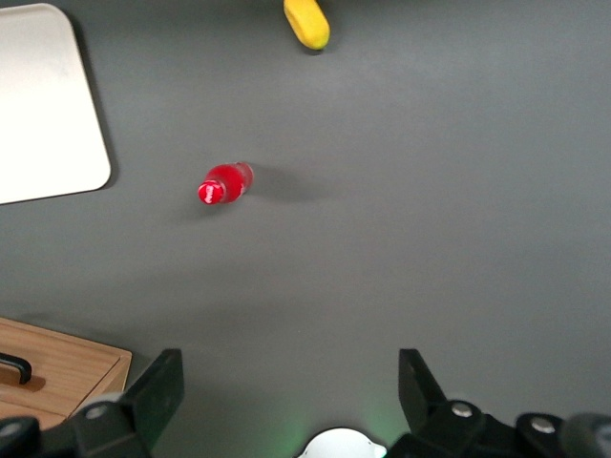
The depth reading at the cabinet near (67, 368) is 581 millimeters.
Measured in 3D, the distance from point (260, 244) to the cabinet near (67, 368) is 364 millimeters.
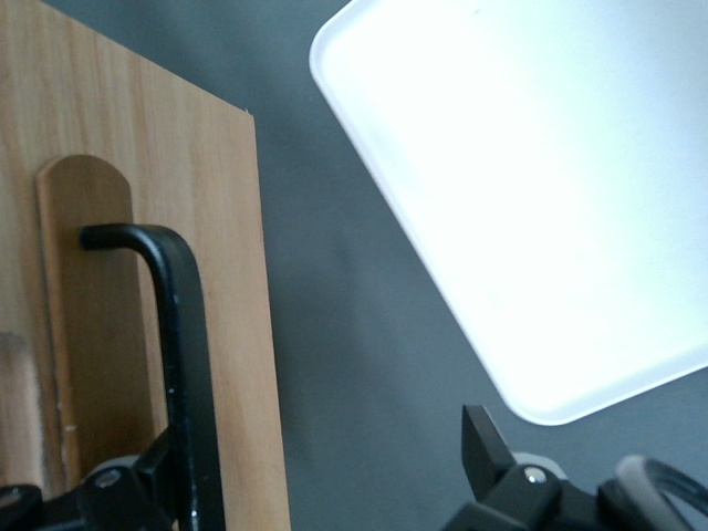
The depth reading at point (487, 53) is 341 millimeters.
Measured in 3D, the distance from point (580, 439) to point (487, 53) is 318 millimeters.
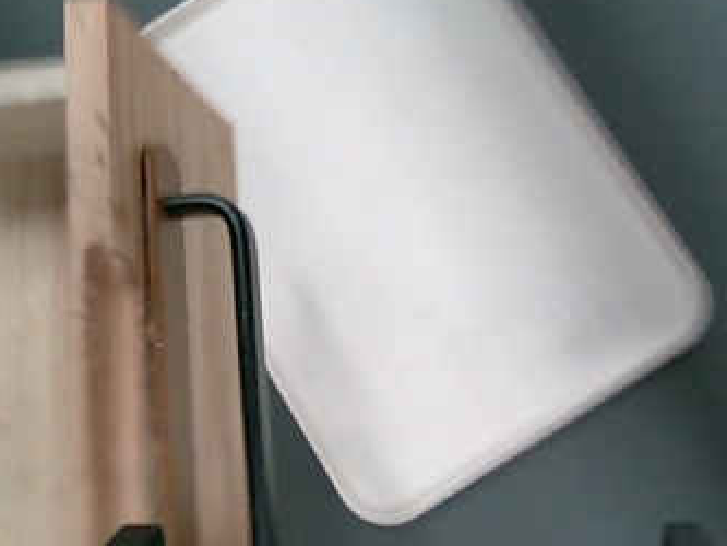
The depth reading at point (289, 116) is 609 millimeters.
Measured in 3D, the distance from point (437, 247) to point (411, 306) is 44 millimeters.
